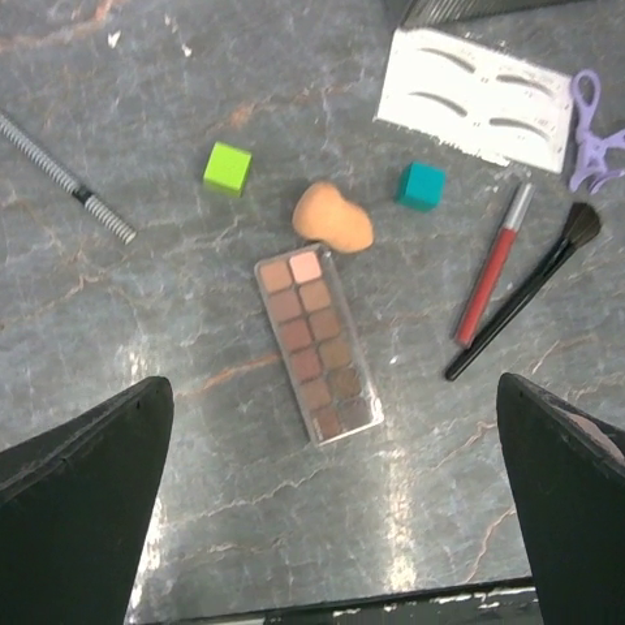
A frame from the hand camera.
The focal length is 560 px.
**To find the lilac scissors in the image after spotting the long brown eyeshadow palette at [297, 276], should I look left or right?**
right

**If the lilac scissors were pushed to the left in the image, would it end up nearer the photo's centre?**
yes

